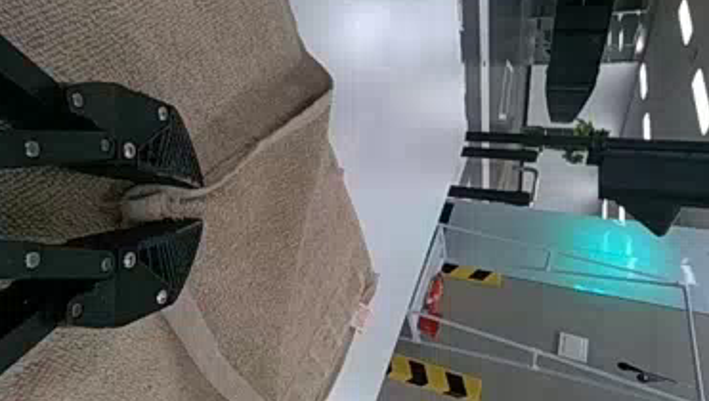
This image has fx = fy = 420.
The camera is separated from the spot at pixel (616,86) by 6.62 m.
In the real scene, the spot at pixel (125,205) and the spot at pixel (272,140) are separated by 0.09 m, point to point.
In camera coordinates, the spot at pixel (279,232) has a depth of 0.25 m.
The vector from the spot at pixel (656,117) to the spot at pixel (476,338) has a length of 5.61 m.
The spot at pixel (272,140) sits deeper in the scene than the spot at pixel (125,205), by 0.06 m.
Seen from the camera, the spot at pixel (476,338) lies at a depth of 2.09 m.
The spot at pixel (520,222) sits 2.58 m from the camera.
